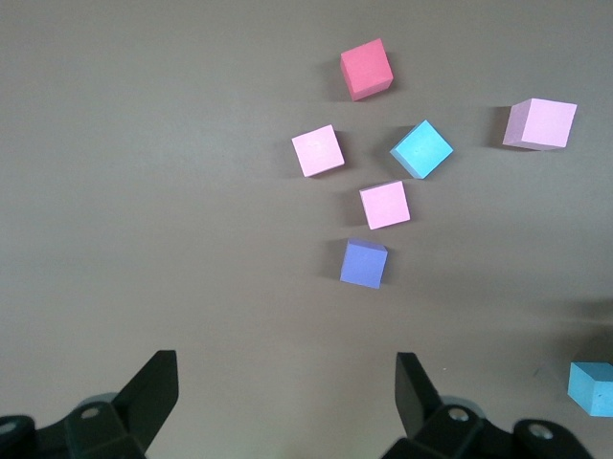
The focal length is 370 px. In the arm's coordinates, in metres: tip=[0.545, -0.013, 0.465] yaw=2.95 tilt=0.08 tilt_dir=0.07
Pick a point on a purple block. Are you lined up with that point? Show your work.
Purple block: at (364, 263)
Spot straight below the gripper: (325, 239)
Offset right in the image: about 0.062 m
Offset up in the image: about -0.029 m
Image right, in the arm's axes = (cos(yaw), sin(yaw)) = (cos(2.95), sin(2.95)) = (-0.982, 0.190)
Image up, in the arm's axes = (-sin(yaw), cos(yaw)) = (-0.190, -0.982)
Move = offset right * image right + offset up * image up = 0.062 * (-0.982, 0.190) + (-0.029) * (-0.190, -0.982) = (-0.055, 0.040) m
Target = tip + move = (0.545, -0.013) + (-0.055, 0.040) = (0.490, 0.027) m
Distance to move = sqrt((-0.055)^2 + 0.040^2) = 0.068 m
Lined up (within 0.02 m)? 0.068 >= 0.02, so no
